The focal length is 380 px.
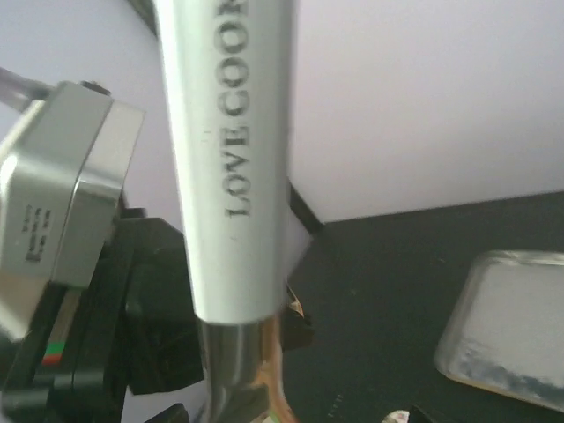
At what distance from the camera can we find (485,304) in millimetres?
465

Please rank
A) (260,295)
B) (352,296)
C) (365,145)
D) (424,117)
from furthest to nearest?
(365,145) → (352,296) → (424,117) → (260,295)

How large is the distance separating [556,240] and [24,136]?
1.851 ft

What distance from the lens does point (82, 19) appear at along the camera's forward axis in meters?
0.669

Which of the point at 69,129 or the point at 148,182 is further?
the point at 148,182

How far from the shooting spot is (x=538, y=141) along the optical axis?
20.32 inches

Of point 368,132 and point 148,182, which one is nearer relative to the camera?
point 368,132

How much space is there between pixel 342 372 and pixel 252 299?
1.636ft

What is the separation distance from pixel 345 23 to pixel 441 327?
17.45 inches

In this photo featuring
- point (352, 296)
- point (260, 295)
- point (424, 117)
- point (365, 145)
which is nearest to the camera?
point (260, 295)

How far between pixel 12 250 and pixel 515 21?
1.750 ft

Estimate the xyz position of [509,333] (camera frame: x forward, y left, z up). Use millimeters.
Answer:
(416, -255, -137)

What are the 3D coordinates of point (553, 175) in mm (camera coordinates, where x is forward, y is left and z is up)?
(536, -393, 52)

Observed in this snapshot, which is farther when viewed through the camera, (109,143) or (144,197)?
(144,197)

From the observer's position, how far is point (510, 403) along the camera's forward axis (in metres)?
0.366

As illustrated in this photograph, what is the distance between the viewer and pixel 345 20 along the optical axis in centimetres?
54.9

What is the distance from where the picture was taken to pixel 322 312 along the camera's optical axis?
2.143 feet

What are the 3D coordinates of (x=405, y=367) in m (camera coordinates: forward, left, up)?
(0.471, -0.155, -0.196)

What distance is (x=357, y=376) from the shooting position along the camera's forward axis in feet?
1.661

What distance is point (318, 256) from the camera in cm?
80.0

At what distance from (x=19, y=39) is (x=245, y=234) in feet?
2.382

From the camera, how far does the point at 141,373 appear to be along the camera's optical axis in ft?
0.457

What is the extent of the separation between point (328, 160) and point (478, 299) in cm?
40.3
